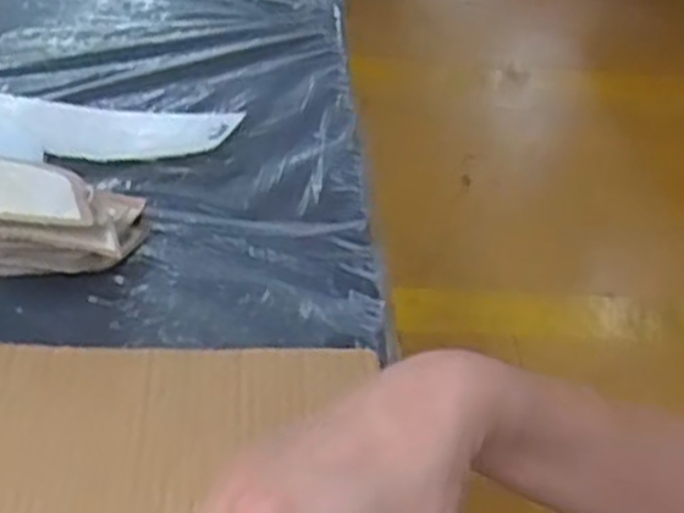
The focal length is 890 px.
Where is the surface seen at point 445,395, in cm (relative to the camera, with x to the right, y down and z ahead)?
(3.5, 4.7, 30.9)

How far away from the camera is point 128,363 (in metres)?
0.433

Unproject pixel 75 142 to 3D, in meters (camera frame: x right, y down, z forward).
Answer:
(-0.166, -0.071, 0.541)

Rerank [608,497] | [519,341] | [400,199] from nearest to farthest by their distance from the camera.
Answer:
[608,497] < [519,341] < [400,199]

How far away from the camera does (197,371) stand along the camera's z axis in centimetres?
43.2

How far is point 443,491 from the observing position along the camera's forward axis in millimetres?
294

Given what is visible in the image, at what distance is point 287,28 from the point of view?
2.259ft

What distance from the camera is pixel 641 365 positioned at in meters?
1.614

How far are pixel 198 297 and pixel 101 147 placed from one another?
13.9 cm

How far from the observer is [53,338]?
0.439 m

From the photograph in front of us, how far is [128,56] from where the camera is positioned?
63.6cm

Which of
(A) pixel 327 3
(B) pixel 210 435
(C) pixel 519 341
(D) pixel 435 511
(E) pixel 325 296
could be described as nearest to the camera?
(D) pixel 435 511

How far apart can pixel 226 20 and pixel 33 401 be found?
1.262ft

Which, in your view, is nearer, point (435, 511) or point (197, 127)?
point (435, 511)

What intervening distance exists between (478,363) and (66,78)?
0.406 meters

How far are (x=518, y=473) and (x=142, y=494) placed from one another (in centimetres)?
16.0

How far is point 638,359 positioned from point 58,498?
138.4 cm

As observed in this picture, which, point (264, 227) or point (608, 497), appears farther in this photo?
point (264, 227)

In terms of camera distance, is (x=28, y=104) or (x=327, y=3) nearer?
(x=28, y=104)

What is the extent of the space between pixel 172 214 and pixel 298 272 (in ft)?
0.284

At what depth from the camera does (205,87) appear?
0.619 metres

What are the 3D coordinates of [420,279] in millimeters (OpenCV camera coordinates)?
(161, 46, 1861)

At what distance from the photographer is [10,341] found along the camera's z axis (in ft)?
1.428
